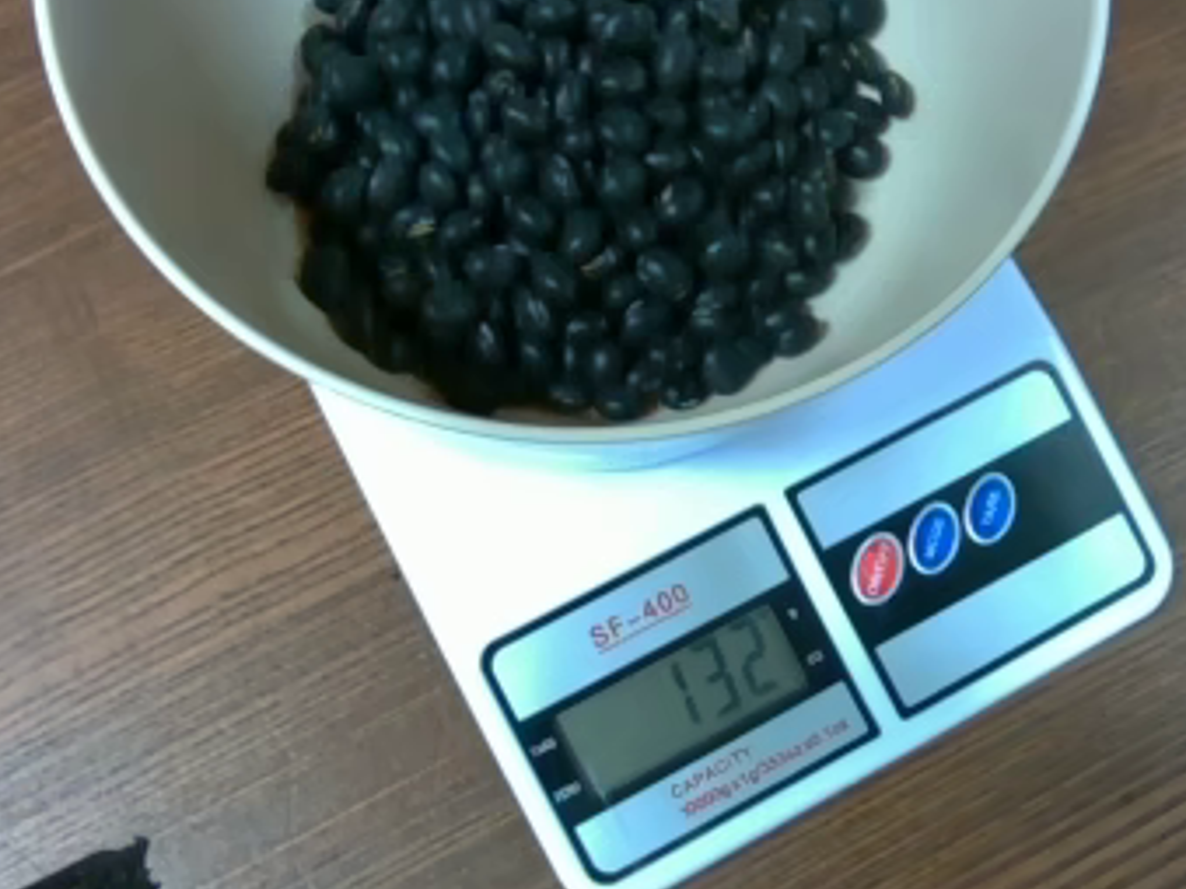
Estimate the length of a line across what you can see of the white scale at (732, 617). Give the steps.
True span ≈ 15.1 cm
Edge pixels: (451, 664), (1061, 350)
Span in pixels = √((1061 − 451)² + (664 − 350)²) = 686 px
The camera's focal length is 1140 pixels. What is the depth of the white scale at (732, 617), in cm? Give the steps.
Depth = focal length × true span ÷ span in pixels = 1140 × 15.1 ÷ 686 = 25.1 cm
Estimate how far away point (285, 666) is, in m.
0.254
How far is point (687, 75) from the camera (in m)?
0.226
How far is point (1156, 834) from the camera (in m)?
0.261
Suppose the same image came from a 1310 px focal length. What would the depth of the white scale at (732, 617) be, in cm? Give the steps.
Depth = focal length × true span ÷ span in pixels = 1310 × 15.1 ÷ 686 = 28.8 cm
